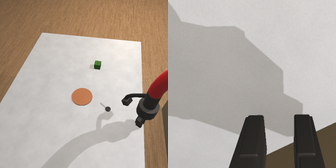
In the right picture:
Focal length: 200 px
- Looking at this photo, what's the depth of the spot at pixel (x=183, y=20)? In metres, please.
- 0.081 metres
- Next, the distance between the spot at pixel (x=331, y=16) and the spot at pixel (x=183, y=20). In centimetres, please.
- 5.5 centimetres
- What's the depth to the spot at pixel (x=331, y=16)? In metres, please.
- 0.072 metres
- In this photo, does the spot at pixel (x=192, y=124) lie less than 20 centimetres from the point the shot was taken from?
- yes
